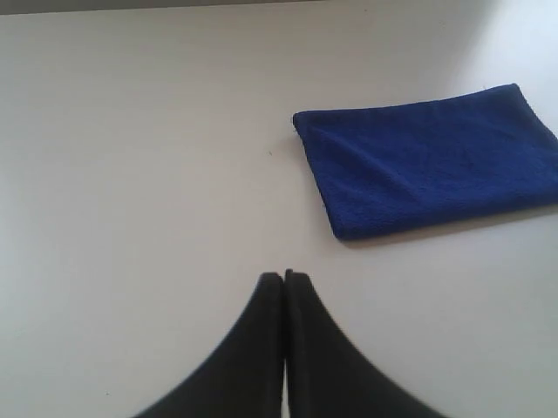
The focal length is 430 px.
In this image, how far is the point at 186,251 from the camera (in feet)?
1.229

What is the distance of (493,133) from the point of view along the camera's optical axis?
49.0cm

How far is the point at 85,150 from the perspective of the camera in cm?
45.2

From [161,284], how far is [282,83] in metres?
0.318

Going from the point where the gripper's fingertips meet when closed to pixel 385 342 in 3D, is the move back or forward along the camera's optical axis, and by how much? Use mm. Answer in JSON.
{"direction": "forward", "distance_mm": 209}

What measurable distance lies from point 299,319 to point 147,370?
25.7 cm

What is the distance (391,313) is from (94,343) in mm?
228

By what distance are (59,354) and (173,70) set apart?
1.243ft

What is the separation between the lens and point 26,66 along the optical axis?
0.550 metres

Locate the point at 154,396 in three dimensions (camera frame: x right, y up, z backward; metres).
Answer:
(-0.083, -0.141, -0.295)

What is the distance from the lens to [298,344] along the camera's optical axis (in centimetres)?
8.2

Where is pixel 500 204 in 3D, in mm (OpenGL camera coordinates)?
(216, -14, -420)

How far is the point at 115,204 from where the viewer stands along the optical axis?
0.406m

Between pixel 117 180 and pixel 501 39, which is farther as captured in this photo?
pixel 501 39

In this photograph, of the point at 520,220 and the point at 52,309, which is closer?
the point at 52,309

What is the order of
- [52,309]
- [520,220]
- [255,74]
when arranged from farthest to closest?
[255,74], [520,220], [52,309]

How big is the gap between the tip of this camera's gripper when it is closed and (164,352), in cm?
23.0

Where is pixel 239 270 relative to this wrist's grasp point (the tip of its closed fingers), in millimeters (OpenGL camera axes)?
(-34, -37, -246)

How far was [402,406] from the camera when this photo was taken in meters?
0.061

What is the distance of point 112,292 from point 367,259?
0.706 ft

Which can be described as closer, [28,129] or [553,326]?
[553,326]

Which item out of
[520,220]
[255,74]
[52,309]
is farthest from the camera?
[255,74]

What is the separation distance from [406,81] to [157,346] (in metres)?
0.447

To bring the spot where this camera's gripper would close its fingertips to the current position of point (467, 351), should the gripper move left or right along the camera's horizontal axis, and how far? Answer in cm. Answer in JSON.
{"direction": "right", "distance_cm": 14.3}

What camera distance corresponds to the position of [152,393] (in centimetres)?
29.6

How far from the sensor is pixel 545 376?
0.319 metres

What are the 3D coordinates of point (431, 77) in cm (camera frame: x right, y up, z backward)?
(20.7, 15.1, -58.1)
